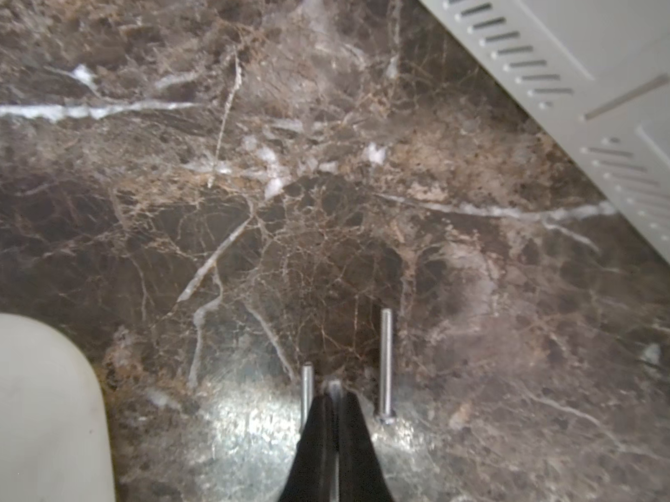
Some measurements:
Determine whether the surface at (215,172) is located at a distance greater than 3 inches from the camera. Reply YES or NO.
YES
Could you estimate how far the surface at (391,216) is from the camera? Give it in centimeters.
about 11.8 centimeters
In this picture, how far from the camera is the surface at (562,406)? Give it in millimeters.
about 121 millimeters
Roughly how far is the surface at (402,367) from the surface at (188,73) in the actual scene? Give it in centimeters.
about 14.5 centimeters
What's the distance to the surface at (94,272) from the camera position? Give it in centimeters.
about 11.8 centimeters
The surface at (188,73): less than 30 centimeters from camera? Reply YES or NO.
YES
